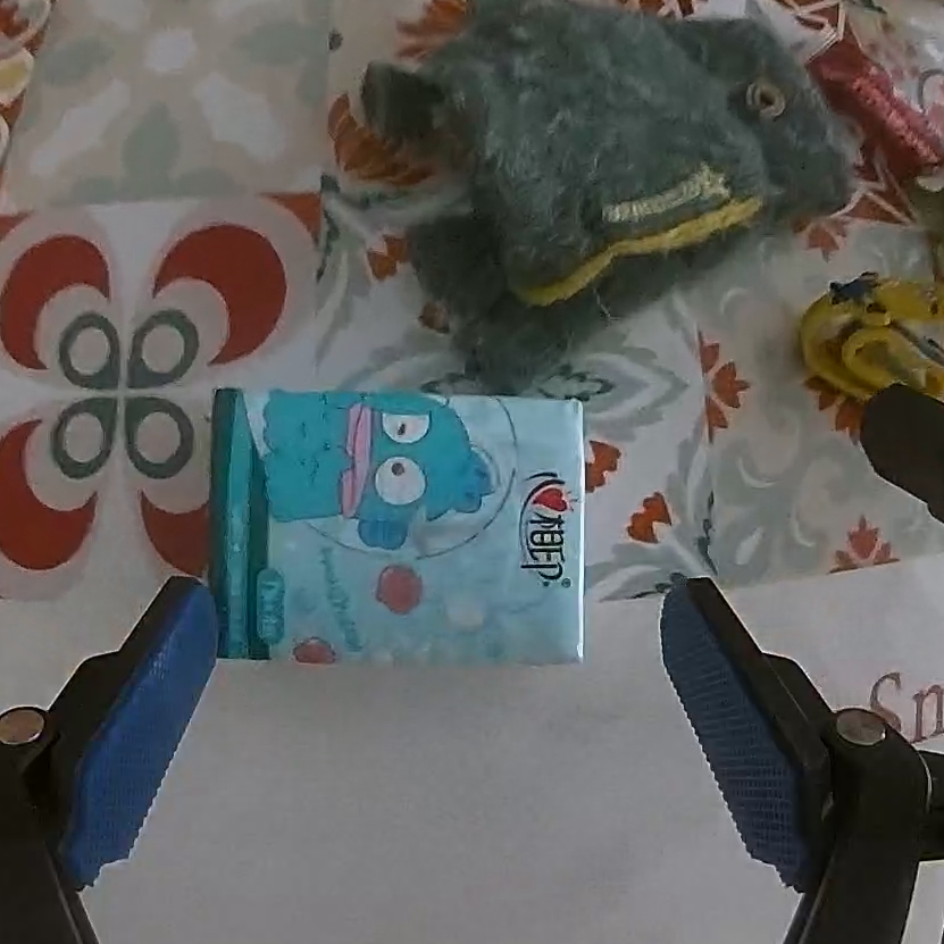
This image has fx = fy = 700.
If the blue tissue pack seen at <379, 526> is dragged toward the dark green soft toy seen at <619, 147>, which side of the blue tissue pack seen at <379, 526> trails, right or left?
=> left
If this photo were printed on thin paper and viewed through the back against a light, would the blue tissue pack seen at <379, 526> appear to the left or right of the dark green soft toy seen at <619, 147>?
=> right
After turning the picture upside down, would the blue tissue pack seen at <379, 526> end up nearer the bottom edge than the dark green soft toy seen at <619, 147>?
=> no
